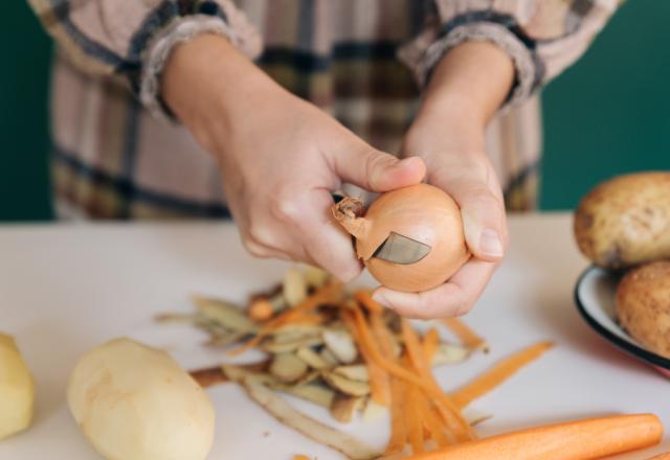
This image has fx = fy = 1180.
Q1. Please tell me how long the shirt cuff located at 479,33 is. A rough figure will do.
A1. 9 cm.

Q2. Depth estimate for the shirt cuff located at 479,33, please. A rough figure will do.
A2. 75 cm.

